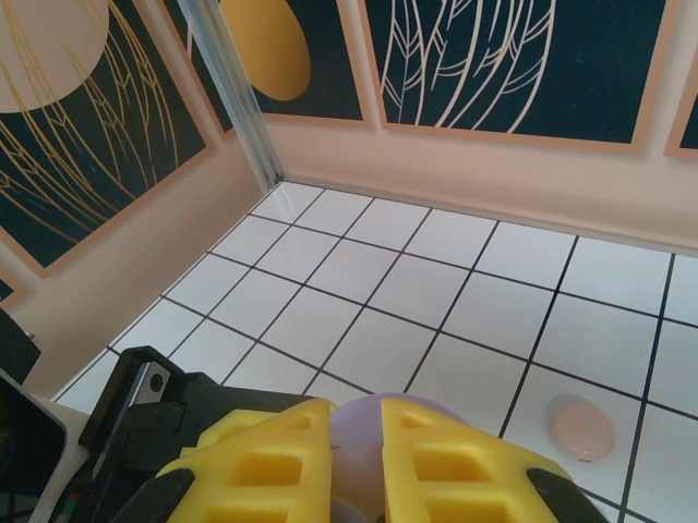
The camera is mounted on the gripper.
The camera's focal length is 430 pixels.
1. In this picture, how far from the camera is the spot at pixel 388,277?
22.2 inches
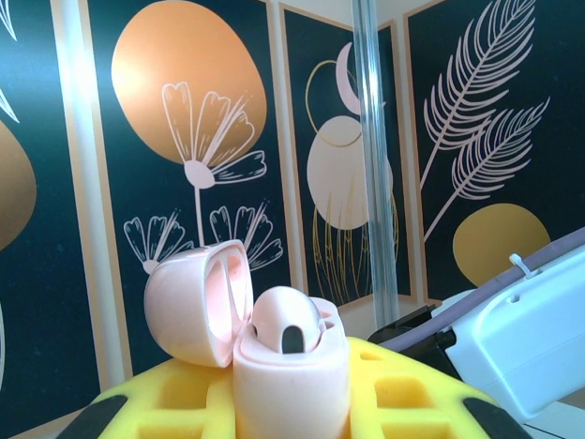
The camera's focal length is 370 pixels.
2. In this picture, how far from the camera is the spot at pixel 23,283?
17.2 inches
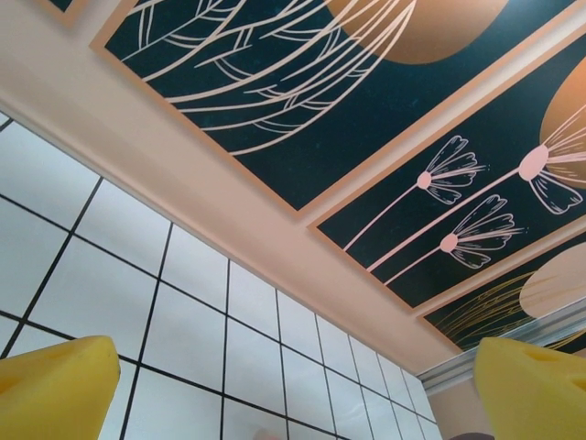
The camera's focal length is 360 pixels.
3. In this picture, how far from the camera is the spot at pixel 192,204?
19.8 inches
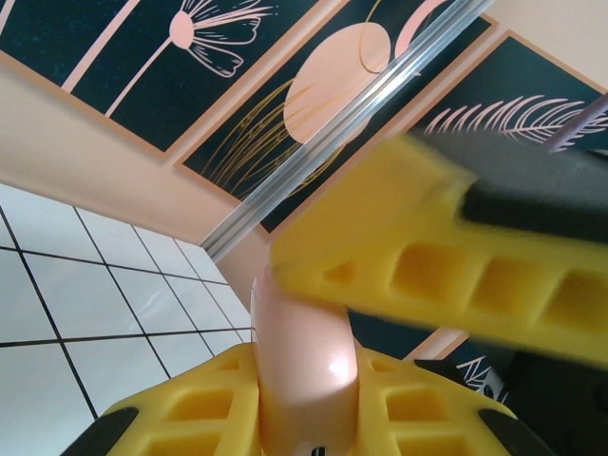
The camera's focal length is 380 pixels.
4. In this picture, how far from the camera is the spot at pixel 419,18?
27.6 inches
